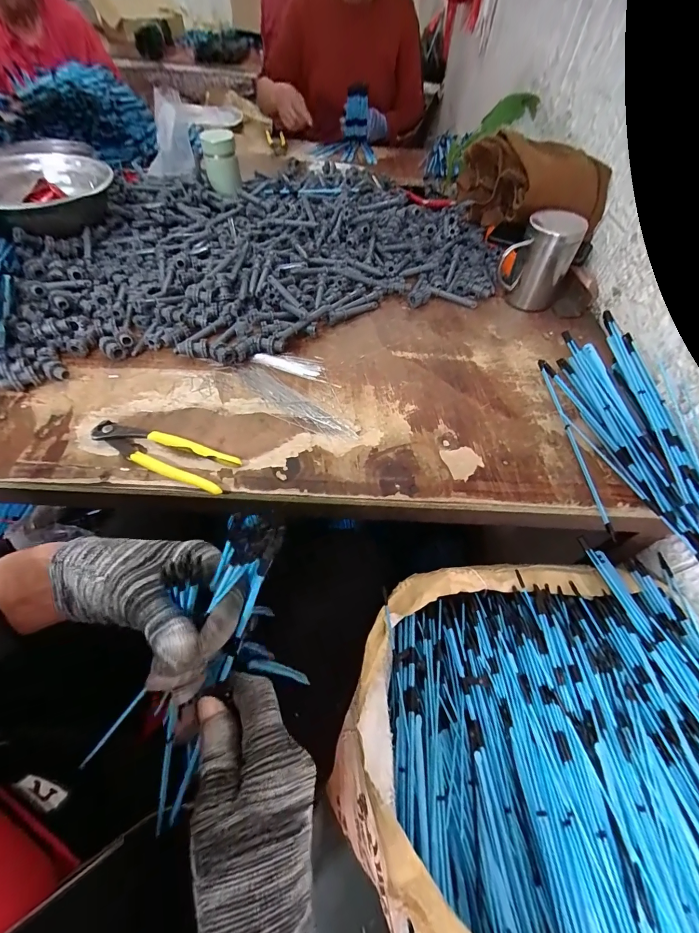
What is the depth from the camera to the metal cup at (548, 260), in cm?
59.1
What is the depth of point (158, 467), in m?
0.39
